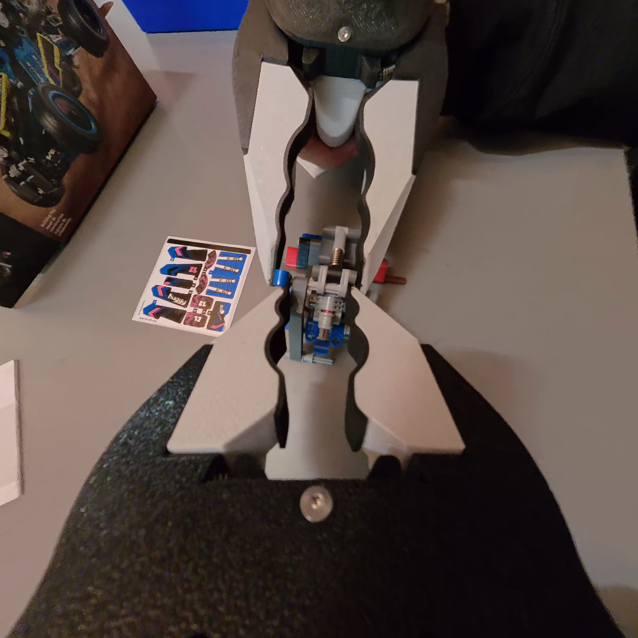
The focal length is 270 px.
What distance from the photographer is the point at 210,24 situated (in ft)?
1.038

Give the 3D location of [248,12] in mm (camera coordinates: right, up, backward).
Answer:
(-32, 138, -121)

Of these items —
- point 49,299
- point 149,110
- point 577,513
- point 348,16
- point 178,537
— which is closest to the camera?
point 178,537

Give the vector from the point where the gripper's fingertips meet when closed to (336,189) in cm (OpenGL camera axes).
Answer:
(1.5, 9.7, -7.8)

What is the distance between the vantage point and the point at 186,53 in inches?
12.50

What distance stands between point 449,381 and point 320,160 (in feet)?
0.563

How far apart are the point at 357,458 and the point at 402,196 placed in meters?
0.152

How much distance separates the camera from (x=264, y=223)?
134mm

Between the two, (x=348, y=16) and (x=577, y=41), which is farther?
(x=577, y=41)

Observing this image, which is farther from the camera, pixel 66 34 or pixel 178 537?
pixel 66 34

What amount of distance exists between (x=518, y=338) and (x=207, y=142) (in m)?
0.321

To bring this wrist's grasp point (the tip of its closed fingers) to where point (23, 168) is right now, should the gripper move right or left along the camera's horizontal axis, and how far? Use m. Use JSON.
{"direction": "left", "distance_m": 0.230}

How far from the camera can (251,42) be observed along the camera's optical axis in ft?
0.402

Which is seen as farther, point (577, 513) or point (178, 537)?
point (577, 513)

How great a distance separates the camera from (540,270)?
0.612 feet

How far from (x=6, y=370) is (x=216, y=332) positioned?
17.7 centimetres

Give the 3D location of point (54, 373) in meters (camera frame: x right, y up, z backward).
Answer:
(-0.209, -0.043, -0.212)

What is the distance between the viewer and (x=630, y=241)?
184mm

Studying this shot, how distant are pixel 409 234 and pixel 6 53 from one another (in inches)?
12.26

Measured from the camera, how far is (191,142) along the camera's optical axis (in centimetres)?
27.1

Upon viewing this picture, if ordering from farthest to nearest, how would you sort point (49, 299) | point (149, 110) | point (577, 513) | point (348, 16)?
point (149, 110), point (49, 299), point (577, 513), point (348, 16)

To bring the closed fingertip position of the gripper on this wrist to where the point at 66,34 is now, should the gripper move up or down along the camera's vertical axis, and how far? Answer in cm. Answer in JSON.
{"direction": "up", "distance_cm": 21.0}

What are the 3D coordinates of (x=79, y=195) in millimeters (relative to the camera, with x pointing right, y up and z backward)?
(-222, 114, -249)

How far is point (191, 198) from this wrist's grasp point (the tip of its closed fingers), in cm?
18.1

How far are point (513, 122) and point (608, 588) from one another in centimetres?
28.7

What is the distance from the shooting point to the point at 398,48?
0.396ft

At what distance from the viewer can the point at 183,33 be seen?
0.330 metres
